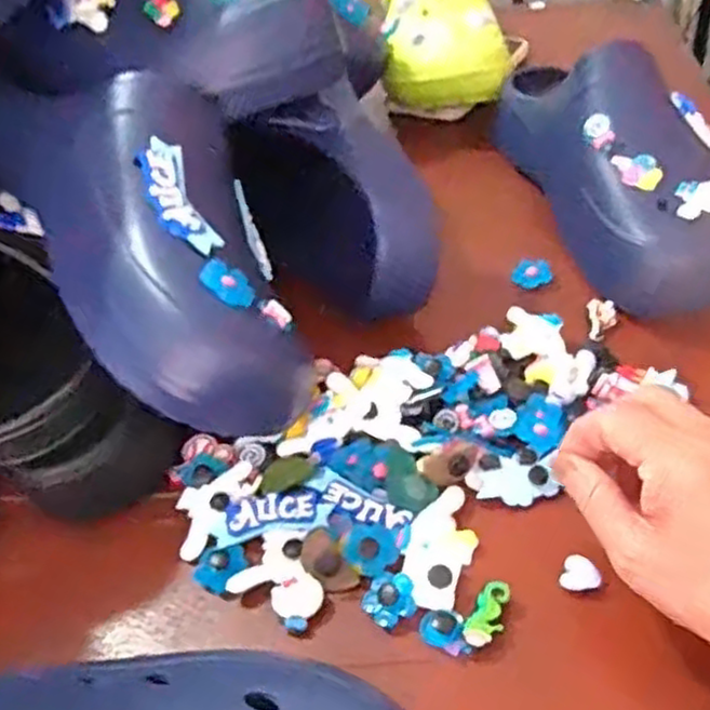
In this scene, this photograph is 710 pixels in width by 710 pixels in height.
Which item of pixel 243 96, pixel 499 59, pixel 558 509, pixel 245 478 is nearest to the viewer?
pixel 558 509

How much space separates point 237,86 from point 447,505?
9.94 inches

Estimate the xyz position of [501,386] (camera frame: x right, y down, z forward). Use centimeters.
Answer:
(8.2, 1.9, 41.6)

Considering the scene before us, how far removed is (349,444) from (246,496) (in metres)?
0.058

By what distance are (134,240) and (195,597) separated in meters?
0.169

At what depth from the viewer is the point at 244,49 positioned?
1.470ft

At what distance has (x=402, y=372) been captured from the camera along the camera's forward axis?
431mm

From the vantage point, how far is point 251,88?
0.451 m

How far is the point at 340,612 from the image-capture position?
0.338m

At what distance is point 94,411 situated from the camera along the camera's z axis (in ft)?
1.363

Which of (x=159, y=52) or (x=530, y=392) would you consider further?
(x=159, y=52)

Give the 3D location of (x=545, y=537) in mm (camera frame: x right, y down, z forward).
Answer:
(92, 88, 350)

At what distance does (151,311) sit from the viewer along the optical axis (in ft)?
1.173

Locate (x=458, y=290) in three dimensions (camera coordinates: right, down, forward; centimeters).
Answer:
(7.1, -4.1, 52.2)

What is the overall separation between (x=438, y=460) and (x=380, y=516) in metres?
0.041

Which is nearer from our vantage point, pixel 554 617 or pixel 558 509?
pixel 554 617

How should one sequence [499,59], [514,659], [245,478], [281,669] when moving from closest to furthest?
1. [281,669]
2. [514,659]
3. [245,478]
4. [499,59]

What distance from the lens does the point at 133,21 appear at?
1.545 ft

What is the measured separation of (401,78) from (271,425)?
41.1 centimetres

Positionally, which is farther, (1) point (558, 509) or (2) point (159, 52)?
(2) point (159, 52)

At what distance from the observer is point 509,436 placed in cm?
39.3

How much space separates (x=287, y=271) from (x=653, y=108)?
0.838 feet

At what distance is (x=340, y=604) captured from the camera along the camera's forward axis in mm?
340
